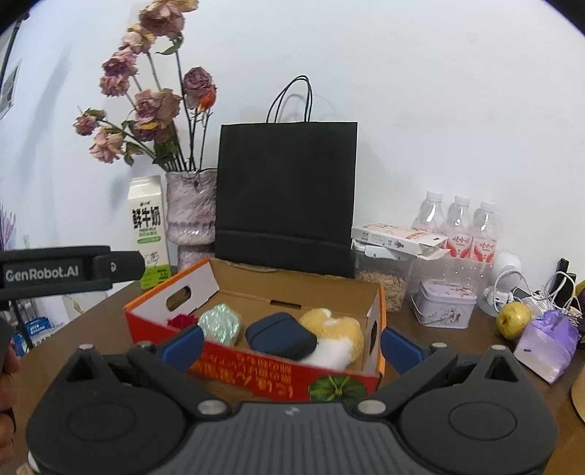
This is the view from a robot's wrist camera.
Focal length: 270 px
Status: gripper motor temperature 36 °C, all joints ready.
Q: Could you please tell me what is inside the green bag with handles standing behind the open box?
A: The bag with handles behind the open box is black rather than green, and its contents can't be seen.
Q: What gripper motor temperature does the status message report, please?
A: The status message reports a gripper motor temperature of 36 °C.
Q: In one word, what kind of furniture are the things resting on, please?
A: Table
Q: Let me know the depth of the black paper bag at (x=287, y=197). Give it in inches. Leave out the unit.
A: 17.5
Q: What's the camera depth reading for the iridescent green-white ball at (x=219, y=323) in inches? Leave out the unit.
A: 13.4
Q: The spot at (x=446, y=303) or the milk carton at (x=146, y=230), which one's closer?
A: spot at (x=446, y=303)
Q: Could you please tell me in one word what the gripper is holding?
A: Nothing
